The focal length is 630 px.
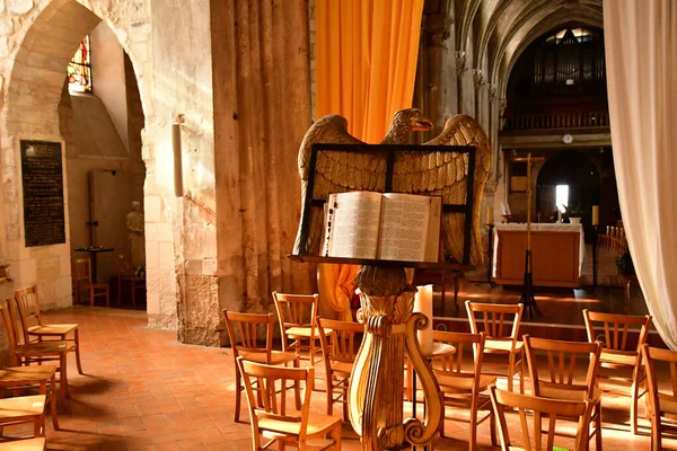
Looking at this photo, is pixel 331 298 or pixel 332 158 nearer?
pixel 332 158

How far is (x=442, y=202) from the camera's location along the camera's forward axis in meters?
2.50

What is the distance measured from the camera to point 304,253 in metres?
2.60

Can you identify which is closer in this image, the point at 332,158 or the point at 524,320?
the point at 332,158

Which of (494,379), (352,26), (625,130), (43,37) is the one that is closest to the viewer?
(494,379)

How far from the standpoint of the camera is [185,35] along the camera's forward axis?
6293 millimetres

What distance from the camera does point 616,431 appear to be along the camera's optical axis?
4.01 metres

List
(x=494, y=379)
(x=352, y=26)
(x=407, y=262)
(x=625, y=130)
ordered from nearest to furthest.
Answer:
1. (x=407, y=262)
2. (x=494, y=379)
3. (x=625, y=130)
4. (x=352, y=26)

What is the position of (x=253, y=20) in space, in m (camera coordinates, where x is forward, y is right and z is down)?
(6.46, -0.87, -2.10)

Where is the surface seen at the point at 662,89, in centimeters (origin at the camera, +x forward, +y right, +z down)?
(513, 264, -111)

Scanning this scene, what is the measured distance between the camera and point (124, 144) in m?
11.4

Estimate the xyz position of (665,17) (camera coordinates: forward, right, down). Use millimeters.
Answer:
(5133, 2659, -1695)

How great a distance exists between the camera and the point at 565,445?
3809 mm

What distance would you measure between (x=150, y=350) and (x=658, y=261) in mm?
4664

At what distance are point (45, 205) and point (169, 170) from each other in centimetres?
282

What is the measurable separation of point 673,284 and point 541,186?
16.4 meters

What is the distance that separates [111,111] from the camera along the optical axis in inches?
446

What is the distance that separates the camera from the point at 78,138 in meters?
10.7

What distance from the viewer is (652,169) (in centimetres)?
519

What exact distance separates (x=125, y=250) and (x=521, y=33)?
1412cm

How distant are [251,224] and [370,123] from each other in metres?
1.61

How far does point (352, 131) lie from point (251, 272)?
1.78 meters

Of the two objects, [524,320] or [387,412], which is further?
[524,320]
